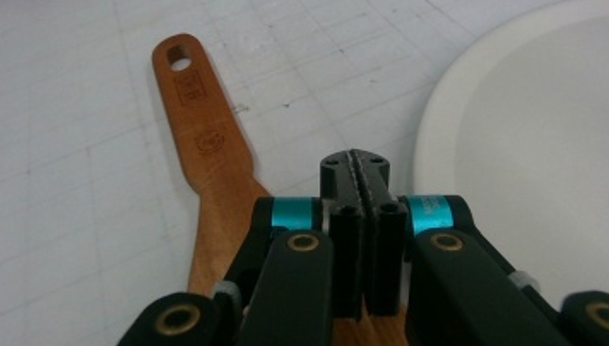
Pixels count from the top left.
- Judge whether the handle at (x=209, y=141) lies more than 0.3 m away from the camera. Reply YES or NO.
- NO
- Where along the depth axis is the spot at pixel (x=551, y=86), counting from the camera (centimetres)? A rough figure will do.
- From the lens, the spot at pixel (x=551, y=86) is about 13 cm away.
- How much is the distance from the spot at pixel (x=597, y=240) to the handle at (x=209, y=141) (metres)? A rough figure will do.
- The spot at pixel (x=597, y=240) and the handle at (x=209, y=141) sit about 0.12 m from each other.
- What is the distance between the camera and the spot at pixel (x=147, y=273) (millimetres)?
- From the viewpoint of this photo, the spot at pixel (x=147, y=273) is 120 mm away.
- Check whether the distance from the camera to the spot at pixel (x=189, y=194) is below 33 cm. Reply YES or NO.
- YES
